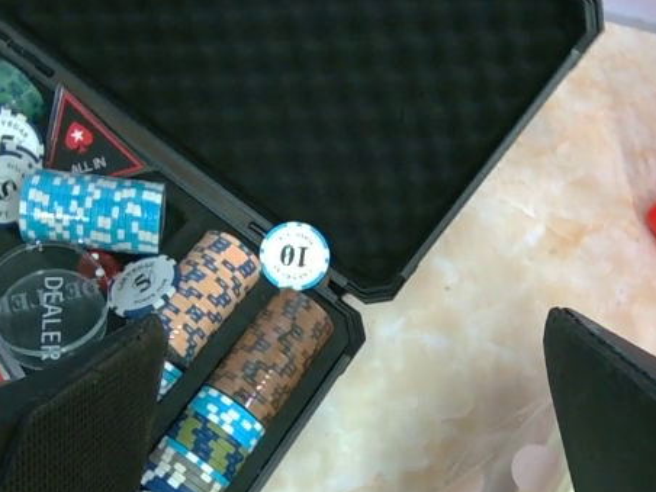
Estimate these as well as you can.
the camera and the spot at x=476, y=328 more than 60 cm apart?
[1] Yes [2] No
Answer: 2
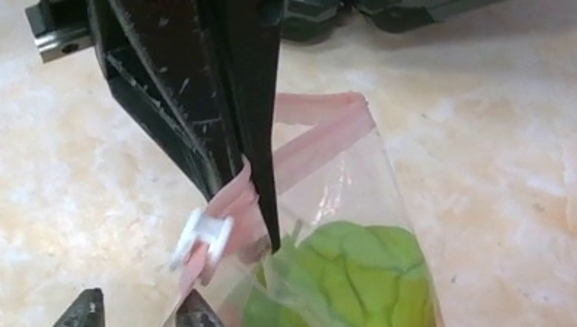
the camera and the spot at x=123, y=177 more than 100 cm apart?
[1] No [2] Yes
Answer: 1
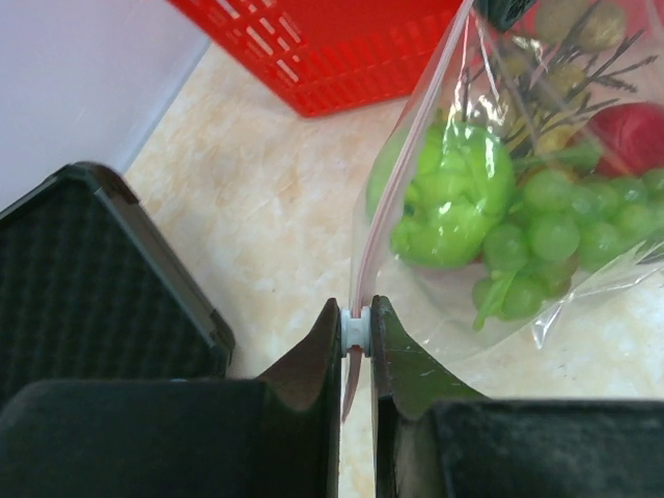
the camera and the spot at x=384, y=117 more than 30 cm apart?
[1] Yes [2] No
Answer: 1
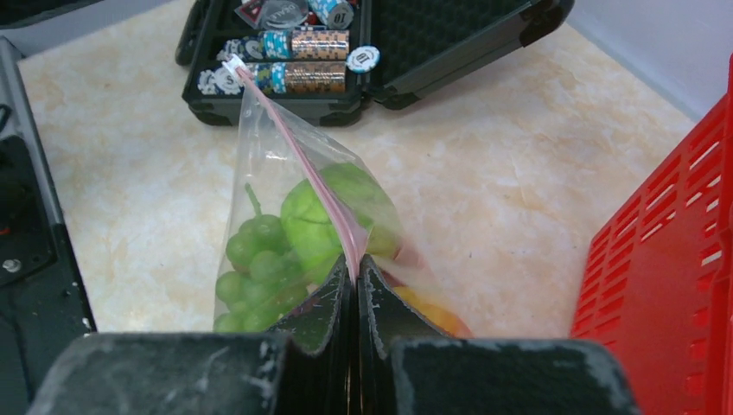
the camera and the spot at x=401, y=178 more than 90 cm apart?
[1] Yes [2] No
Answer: 2
